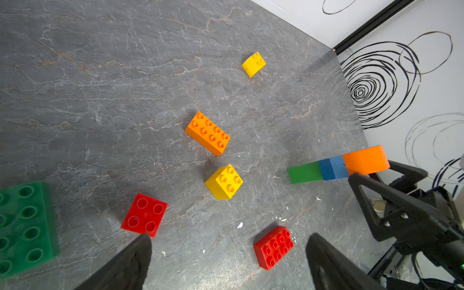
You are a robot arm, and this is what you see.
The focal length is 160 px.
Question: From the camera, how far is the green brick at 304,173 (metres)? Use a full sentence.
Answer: Along the camera's viewing axis, the green brick at 304,173 is 0.302 m out.

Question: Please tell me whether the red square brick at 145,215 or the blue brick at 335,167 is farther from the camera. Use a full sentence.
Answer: Of the red square brick at 145,215 and the blue brick at 335,167, the more remote from the camera is the blue brick.

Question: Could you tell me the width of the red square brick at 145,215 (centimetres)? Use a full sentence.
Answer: The breadth of the red square brick at 145,215 is about 3.1 cm.

